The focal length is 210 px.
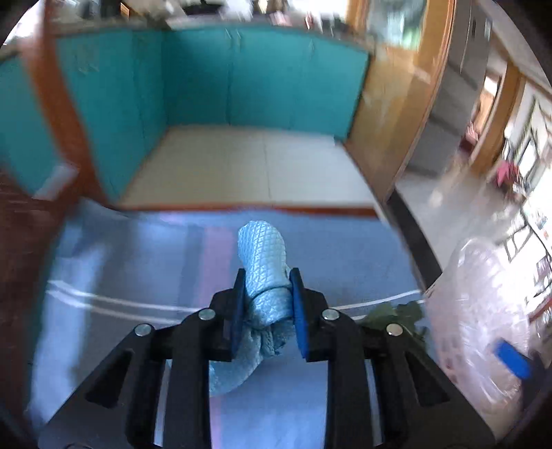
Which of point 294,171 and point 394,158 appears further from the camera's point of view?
point 294,171

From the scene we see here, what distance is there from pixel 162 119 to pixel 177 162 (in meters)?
0.36

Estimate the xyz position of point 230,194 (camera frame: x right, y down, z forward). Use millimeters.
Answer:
(-164, -127, 938)

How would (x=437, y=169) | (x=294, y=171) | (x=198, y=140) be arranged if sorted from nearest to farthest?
1. (x=294, y=171)
2. (x=198, y=140)
3. (x=437, y=169)

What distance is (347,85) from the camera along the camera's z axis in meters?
1.08

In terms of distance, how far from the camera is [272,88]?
1104mm

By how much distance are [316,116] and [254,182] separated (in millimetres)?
688

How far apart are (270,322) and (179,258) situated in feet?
0.48

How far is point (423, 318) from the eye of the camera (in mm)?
171

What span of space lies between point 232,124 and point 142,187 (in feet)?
2.35

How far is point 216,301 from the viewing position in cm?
8.8

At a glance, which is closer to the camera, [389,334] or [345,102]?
[389,334]

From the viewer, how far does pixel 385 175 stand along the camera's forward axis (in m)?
0.99

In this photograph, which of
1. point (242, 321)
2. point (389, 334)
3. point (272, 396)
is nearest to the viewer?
point (389, 334)

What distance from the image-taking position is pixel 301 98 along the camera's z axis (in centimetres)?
116.3

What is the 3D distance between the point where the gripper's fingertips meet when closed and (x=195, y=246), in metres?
0.11

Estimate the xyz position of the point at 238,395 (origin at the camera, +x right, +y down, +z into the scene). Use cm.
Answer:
(-2.3, 13.7, 12.5)

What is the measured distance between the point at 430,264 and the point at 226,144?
131.5cm

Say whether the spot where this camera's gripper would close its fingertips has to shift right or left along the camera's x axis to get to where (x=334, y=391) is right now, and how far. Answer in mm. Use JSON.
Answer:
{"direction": "right", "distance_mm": 19}

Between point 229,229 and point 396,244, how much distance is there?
21.5 cm

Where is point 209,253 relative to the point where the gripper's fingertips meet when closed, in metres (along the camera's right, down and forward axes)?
(-0.059, -0.003, 0.079)

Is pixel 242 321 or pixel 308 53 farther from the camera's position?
pixel 308 53

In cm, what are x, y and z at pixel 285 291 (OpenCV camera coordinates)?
(0.9, 3.4, 10.2)

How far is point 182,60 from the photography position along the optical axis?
0.90 meters

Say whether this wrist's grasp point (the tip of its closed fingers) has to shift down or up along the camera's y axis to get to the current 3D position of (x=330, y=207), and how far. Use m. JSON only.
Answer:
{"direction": "up", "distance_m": 0.057}

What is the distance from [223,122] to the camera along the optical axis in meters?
1.25

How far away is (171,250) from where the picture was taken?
0.682ft
